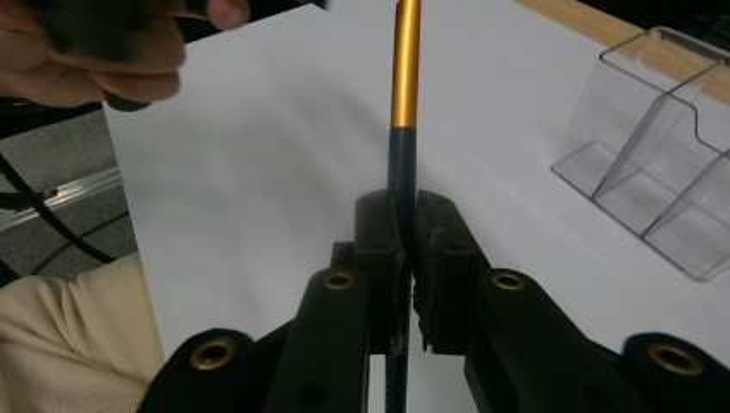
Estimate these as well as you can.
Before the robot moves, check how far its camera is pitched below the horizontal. roughly 53 deg
